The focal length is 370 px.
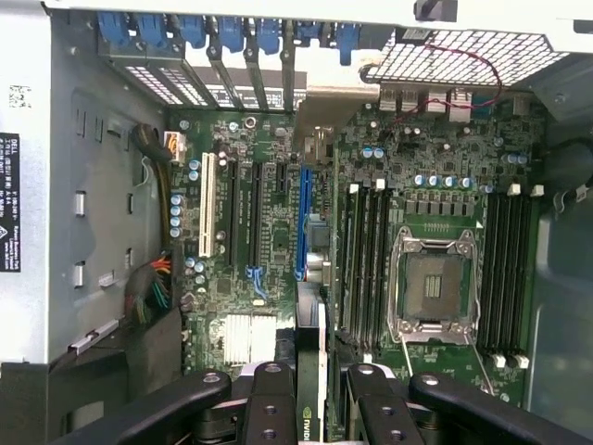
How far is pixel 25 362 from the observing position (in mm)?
172

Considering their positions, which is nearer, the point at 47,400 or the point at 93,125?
the point at 47,400

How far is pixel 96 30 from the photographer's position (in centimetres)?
19.8

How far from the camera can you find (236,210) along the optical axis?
0.31m

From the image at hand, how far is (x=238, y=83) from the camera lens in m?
0.24

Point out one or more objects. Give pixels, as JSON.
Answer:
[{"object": "gpu", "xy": [308, 422]}]

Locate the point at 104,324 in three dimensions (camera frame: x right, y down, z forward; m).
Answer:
(-0.119, 0.061, 0.225)

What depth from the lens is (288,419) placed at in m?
0.08

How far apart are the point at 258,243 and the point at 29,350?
0.17 meters

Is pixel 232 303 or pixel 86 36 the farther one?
pixel 232 303

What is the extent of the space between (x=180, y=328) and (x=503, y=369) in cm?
28.6

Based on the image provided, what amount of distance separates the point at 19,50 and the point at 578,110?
0.33m

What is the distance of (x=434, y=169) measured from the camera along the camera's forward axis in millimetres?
315

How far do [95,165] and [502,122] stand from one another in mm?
318

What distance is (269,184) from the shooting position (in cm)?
31.4

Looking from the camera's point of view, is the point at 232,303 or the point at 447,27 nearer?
the point at 447,27

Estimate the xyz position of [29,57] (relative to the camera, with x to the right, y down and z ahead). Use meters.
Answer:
(-0.122, -0.077, 0.165)

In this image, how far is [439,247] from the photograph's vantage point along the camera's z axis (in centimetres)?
31.5
